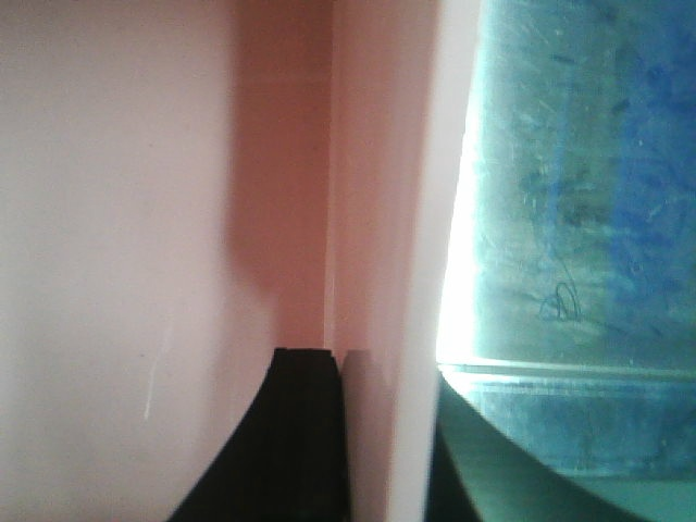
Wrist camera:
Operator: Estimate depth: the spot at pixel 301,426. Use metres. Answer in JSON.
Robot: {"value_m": 0.083}
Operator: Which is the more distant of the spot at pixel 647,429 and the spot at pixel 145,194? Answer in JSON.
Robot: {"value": "spot at pixel 647,429"}
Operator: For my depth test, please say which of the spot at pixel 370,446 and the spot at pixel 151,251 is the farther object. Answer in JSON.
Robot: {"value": "spot at pixel 151,251"}
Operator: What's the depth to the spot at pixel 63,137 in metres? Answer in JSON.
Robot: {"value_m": 0.170}
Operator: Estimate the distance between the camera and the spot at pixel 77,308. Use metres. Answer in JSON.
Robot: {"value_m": 0.177}
